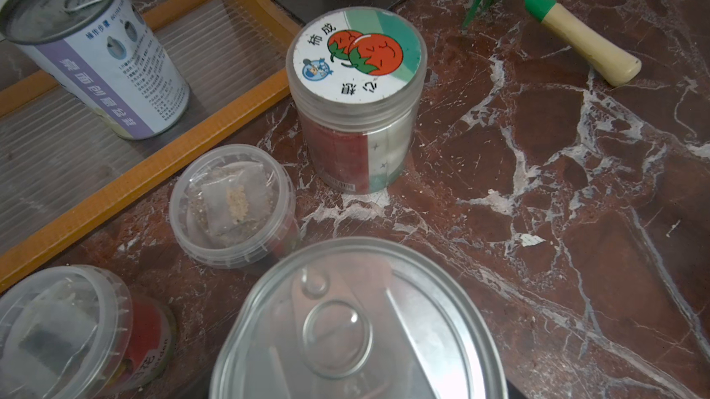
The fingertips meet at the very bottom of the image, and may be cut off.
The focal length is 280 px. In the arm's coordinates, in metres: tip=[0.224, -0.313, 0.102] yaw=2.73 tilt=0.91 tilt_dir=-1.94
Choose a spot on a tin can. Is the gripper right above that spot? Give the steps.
Tin can: pixel (357, 365)
Going straight down, the gripper lands at: (349, 381)
Offset right in the picture ≈ 0.004 m
Offset up in the picture ≈ 0.004 m
Picture right, in the arm's axes = (cos(yaw), sin(yaw)) = (cos(2.73), sin(2.73)) = (-0.916, 0.400)
Picture up, in the arm's axes = (-sin(yaw), cos(yaw)) = (-0.400, -0.916)
Move = offset right · picture right + offset up · picture up = 0.004 · (-0.916, 0.400) + 0.004 · (-0.400, -0.916) = (-0.005, -0.002) m
Goal = tip + move = (0.224, -0.313) + (-0.005, -0.002) = (0.219, -0.315) m
Distance to move = √((-0.005)² + (-0.002)²) = 0.005 m
Lined up (within 0.02 m)? 0.005 < 0.02, so yes
